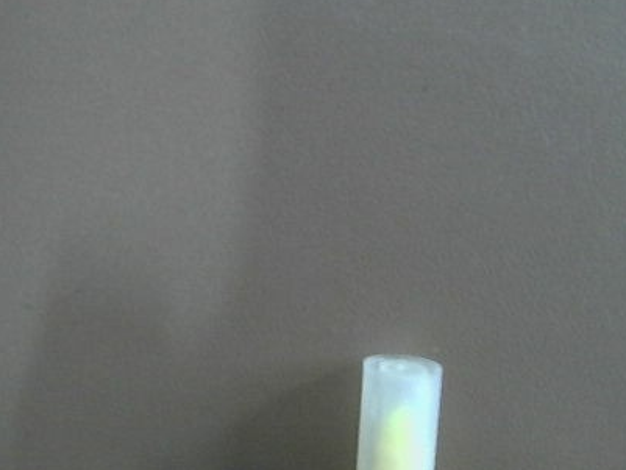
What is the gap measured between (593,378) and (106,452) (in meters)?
0.104

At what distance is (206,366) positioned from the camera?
5.96 inches

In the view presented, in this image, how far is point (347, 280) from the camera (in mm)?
150

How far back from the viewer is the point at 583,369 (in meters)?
0.154

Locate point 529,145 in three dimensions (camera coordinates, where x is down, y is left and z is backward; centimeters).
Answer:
(-1.8, -4.4, -14.8)

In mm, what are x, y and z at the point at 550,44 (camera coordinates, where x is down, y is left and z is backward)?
(-38, -48, -146)

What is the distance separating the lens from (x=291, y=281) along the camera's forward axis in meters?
0.150

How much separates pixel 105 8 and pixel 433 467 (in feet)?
0.373

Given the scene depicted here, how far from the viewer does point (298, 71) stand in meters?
0.145

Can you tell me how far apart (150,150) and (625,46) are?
0.098m

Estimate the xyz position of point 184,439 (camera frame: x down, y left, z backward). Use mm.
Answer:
(43, 27, -153)

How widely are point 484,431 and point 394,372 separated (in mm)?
27

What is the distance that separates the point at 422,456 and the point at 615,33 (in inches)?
3.67

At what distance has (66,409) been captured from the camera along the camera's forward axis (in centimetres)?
15.2

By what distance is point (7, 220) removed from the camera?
147mm

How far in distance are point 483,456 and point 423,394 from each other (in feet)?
0.078

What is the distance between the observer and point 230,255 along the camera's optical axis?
0.149 metres

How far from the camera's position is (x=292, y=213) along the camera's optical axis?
14.8cm
